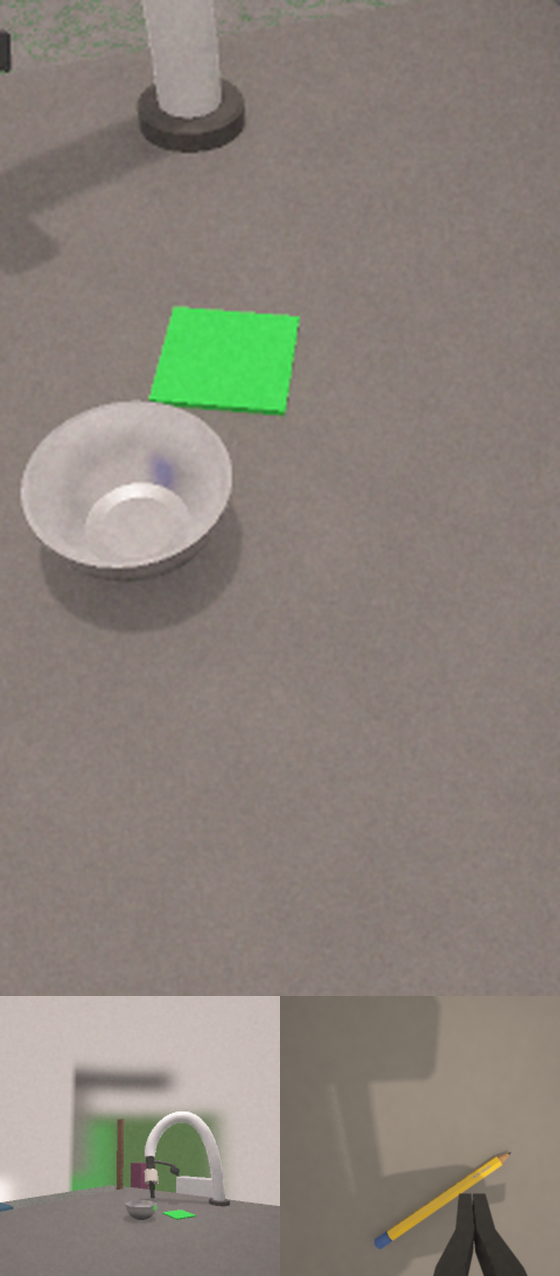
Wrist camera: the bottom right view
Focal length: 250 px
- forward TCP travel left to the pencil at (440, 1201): 1.3 centimetres
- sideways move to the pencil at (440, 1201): left: 1.9 centimetres
